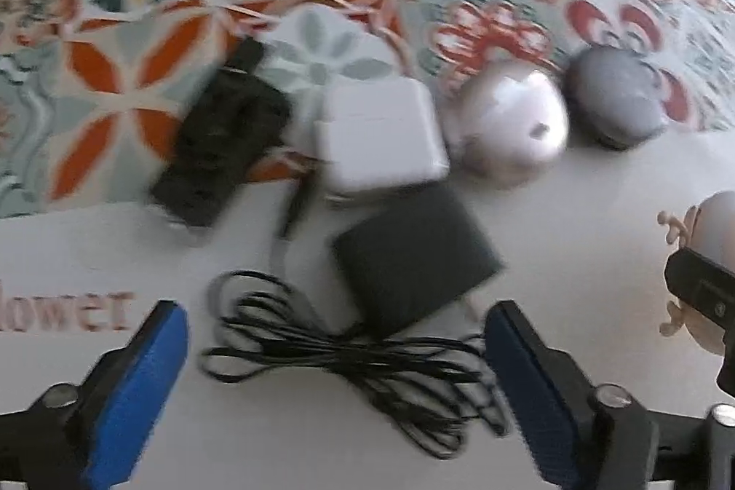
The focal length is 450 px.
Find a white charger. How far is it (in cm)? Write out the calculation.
Pixel: (385, 138)
Opposite edges: (317, 140), (438, 121)
Size in pixels = sqrt((438 - 317)**2 + (140 - 121)**2) = 122 px
Real size ~ 4.7 cm
Distance from the camera = focal length * real size / size in pixels = 450 * 4.7 / 122 = 17.3 cm
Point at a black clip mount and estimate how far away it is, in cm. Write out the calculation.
Pixel: (225, 145)
Opposite edges: (162, 209), (269, 82)
Size in pixels = sqrt((269 - 162)**2 + (209 - 82)**2) = 166 px
Real size ~ 6.6 cm
Distance from the camera = focal length * real size / size in pixels = 450 * 6.6 / 166 = 17.9 cm
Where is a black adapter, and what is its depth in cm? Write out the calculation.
Pixel: (414, 262)
Opposite edges: (347, 293), (472, 217)
Size in pixels = sqrt((472 - 347)**2 + (293 - 217)**2) = 146 px
Real size ~ 5.2 cm
Distance from the camera = focal length * real size / size in pixels = 450 * 5.2 / 146 = 16.0 cm
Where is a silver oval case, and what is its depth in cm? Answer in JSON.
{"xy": [516, 124], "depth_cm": 16.6}
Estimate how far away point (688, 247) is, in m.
0.136
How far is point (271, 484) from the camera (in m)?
0.152
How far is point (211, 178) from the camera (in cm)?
16.5
